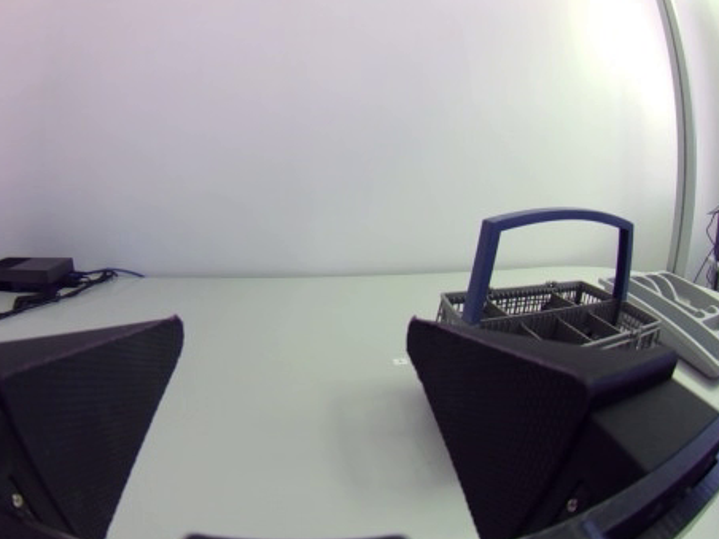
A straight line from the surface at (59,466) to the surface at (107,83) would be 872 mm long.
The surface at (15,64) has a depth from the camera of 488 mm.
The picture puts the surface at (107,83) at a depth of 586 mm.
The surface at (158,24) sits 572 mm from the camera.
The estimated depth of the surface at (59,466) from the camera is 42 mm.
In camera coordinates, the surface at (58,172) has a depth of 616 mm.
The surface at (353,283) has a depth from the camera of 767 mm.
Along the camera's viewing axis, the surface at (498,382) is 72 mm out.
